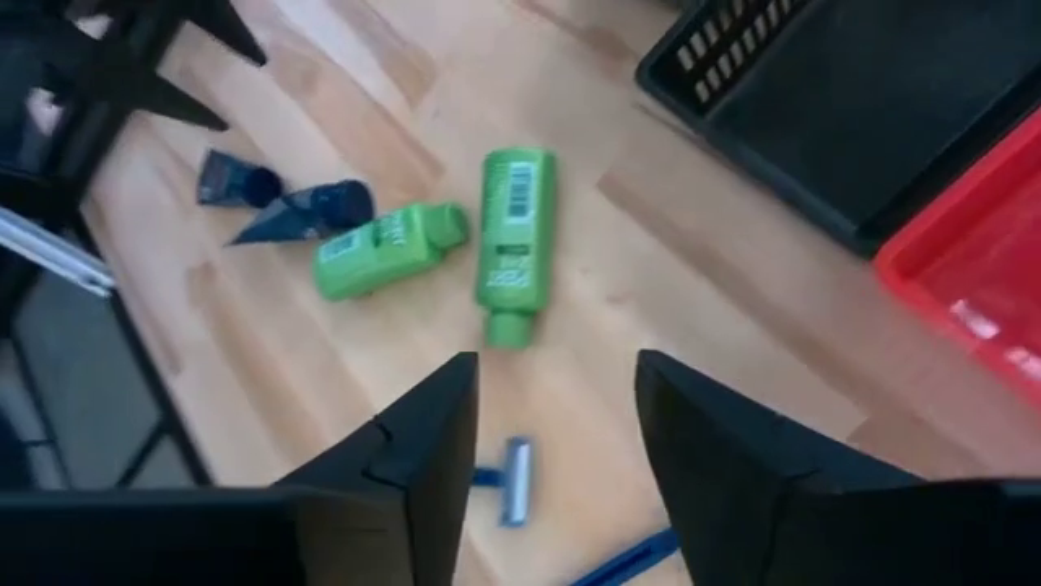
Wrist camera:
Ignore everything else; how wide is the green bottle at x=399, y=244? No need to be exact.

about 3 cm

